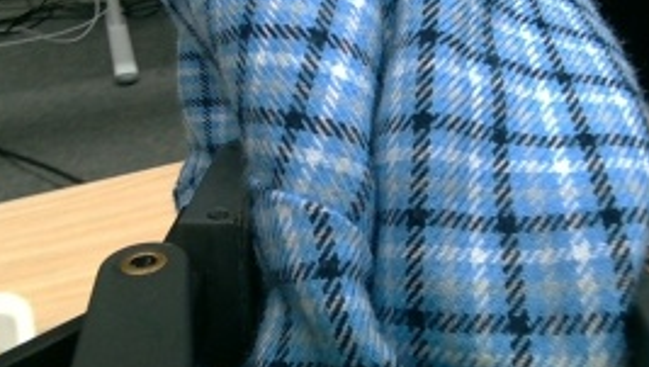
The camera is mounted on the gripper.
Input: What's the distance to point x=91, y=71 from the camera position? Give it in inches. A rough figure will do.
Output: Estimated at 67 in.
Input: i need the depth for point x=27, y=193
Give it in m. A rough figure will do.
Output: The depth is 1.28 m.
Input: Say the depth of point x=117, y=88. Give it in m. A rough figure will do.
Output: That's 1.63 m.
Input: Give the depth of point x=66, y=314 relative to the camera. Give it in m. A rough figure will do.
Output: 0.32 m, roughly.
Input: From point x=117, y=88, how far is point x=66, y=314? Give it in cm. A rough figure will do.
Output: About 145 cm, straight-line.
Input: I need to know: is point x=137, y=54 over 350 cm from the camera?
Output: no
